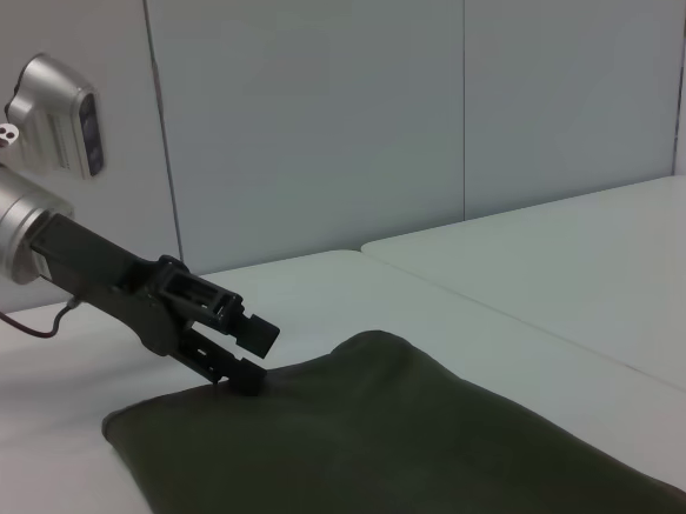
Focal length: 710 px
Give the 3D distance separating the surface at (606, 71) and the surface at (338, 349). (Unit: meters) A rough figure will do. About 0.68 m.
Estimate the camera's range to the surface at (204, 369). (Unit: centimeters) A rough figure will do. About 51 cm.
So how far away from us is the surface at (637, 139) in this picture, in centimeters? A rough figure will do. About 109 cm.
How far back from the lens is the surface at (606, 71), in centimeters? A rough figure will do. About 102 cm.
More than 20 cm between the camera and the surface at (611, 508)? Yes.
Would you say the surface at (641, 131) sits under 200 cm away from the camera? Yes.
